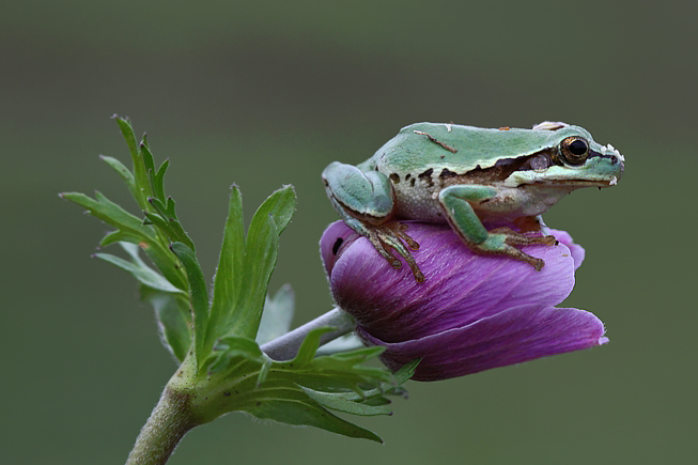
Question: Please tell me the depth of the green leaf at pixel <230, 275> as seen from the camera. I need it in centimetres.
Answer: 17.3

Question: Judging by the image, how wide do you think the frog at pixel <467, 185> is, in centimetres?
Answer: 1.9

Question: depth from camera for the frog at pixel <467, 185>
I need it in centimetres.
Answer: 18.0

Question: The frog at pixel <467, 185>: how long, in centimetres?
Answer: 4.3

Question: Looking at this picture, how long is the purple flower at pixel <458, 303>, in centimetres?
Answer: 3.9

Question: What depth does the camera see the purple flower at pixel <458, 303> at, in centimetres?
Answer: 17.7

